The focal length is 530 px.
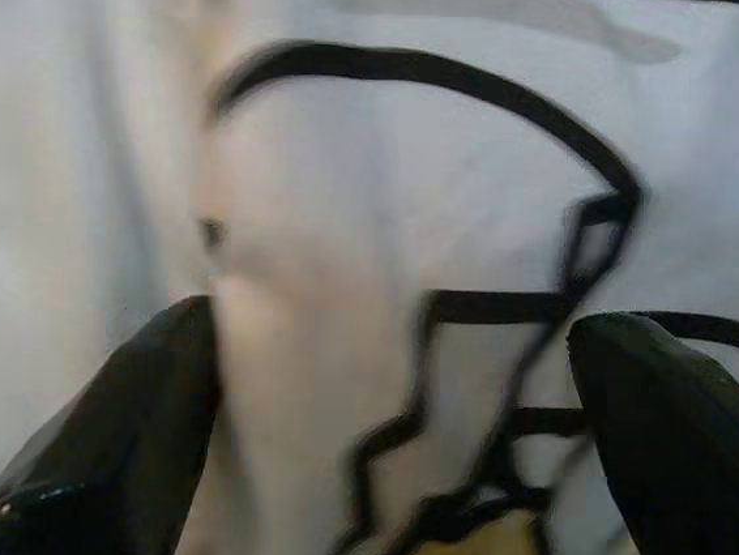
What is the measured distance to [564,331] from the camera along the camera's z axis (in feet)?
0.345

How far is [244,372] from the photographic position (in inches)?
3.40

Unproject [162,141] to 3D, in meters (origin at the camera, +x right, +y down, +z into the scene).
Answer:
(-0.036, -0.024, 0.092)

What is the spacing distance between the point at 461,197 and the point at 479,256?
0.037 feet

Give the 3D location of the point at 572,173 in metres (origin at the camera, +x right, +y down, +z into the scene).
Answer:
(0.037, -0.019, 0.098)

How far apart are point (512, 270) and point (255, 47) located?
0.193 ft

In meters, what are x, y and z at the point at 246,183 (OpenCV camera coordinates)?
(-0.020, -0.015, 0.084)

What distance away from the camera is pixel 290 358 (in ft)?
0.286

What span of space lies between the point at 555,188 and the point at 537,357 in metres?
0.033

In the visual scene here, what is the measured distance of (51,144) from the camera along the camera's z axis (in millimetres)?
97

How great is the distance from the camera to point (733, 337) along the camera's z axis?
0.369 ft

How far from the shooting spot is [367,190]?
0.288 feet

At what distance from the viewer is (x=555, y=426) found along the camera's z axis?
4.33 inches

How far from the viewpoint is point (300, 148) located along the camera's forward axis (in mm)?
84

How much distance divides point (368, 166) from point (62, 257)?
0.058 meters

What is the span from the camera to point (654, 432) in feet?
0.242

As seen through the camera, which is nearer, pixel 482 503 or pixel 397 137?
pixel 397 137

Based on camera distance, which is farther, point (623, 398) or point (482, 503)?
point (482, 503)

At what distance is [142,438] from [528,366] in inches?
2.86

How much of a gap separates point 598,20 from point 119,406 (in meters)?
0.100
